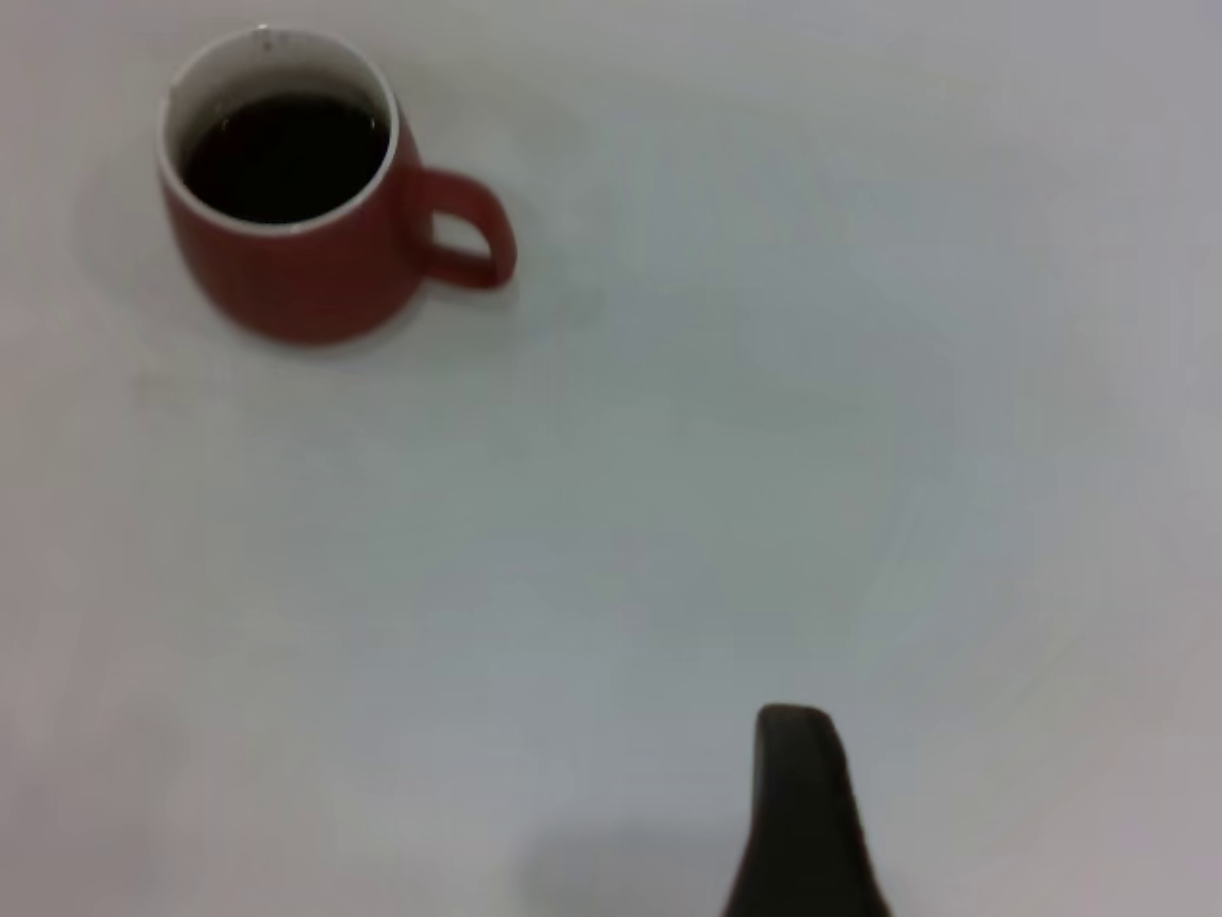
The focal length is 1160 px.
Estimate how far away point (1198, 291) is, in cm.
50.4
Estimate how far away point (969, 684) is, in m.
0.438
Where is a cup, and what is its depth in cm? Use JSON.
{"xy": [287, 268], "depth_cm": 39.8}
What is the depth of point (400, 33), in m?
0.501
